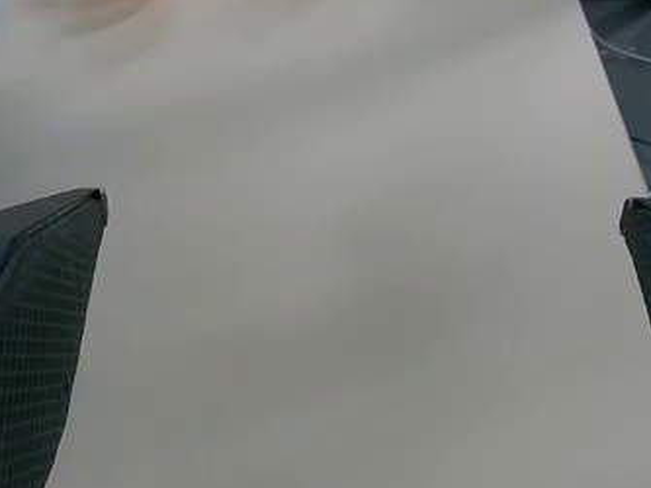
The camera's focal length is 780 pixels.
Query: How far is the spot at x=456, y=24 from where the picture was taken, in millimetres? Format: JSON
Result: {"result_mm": 282}
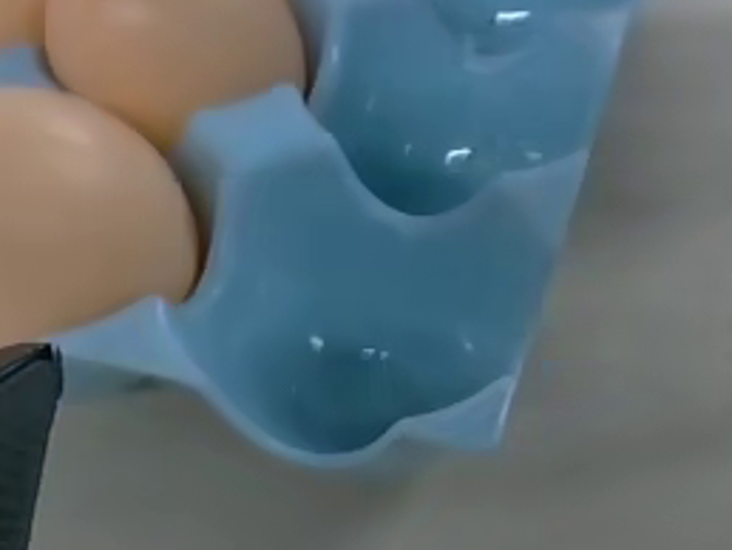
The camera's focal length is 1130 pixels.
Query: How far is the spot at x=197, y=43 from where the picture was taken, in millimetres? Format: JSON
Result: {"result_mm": 176}
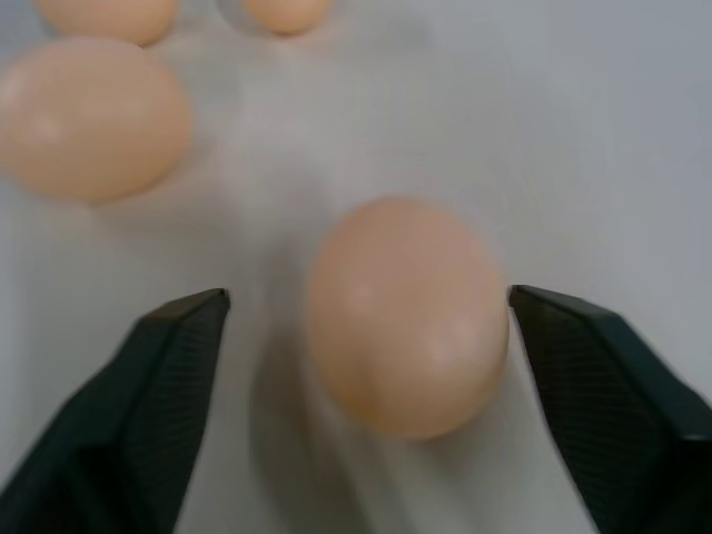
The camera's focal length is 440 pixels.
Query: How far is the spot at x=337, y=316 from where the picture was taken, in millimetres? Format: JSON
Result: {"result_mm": 84}
